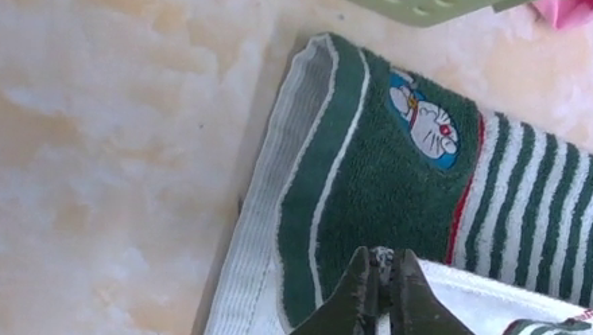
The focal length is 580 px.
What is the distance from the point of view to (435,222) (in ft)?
0.804

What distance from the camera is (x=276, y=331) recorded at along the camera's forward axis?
0.766 feet

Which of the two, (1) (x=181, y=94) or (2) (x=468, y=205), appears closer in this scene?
(1) (x=181, y=94)

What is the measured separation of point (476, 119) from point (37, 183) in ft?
0.579

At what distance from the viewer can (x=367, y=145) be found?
0.228 metres

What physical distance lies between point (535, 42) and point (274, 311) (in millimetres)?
192

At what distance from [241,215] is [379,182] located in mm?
55

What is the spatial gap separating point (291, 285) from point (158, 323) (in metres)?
0.050

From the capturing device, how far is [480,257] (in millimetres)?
263

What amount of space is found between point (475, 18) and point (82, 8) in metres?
0.174

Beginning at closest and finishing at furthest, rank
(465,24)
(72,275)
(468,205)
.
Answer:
(72,275)
(468,205)
(465,24)

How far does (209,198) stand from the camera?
0.228 m

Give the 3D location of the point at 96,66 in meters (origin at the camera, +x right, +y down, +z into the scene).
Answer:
(-0.069, -0.035, 0.217)

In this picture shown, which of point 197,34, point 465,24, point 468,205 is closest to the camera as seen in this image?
point 197,34

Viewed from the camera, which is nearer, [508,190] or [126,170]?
[126,170]

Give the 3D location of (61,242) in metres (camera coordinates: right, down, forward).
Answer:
(-0.078, 0.026, 0.209)

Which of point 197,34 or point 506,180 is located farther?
point 506,180

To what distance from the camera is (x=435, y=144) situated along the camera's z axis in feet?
0.805

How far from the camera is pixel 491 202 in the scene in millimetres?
264

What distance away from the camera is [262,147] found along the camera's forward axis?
0.237 meters

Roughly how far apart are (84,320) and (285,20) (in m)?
0.136

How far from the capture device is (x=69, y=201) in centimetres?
21.1

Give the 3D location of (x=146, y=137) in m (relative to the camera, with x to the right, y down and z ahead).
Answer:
(-0.053, -0.010, 0.221)
